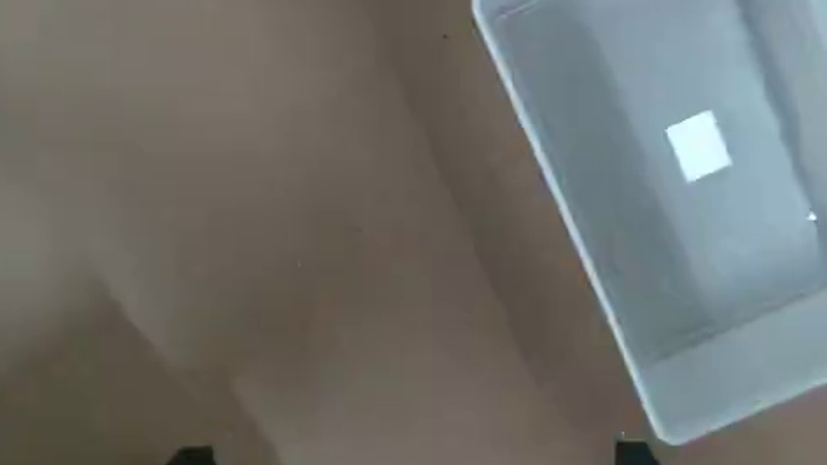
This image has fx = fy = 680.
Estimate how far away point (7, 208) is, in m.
0.51
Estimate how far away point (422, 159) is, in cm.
50.7
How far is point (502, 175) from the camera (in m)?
0.51
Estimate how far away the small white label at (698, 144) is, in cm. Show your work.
Actual size ≈ 4.5 cm
Edges: (688, 119), (710, 174)
Size in the image = √((710 - 688)² + (174 - 119)²) = 59 px
Distance from the camera = focal length · actual size / size in the image = 680 · 4.5 / 59 = 51.9 cm
